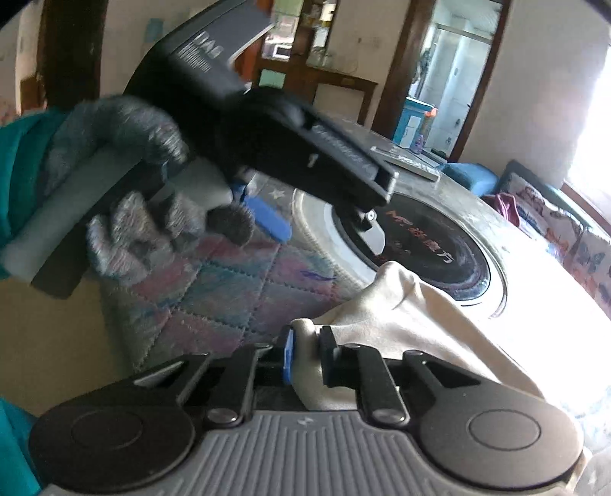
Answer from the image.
1. Tell me by how much the spot at pixel (434, 140) is farther from the camera than the doorway seen at (451, 69).
2.4 ft
2. Compute the depth of the beige cloth seen at (412, 324) in camera coordinates.
0.7 ft
3. For this image, determine the depth of the spot at pixel (482, 105).
5.0 ft
4. How far is the doorway seen at (451, 69) away from the beige cloth seen at (412, 324)?
14.5 ft
5. Estimate the camera's range to the spot at pixel (457, 122).
11.0 ft
6. Which one's nearer, the spot at pixel (474, 128) or the spot at pixel (298, 249)?
the spot at pixel (298, 249)
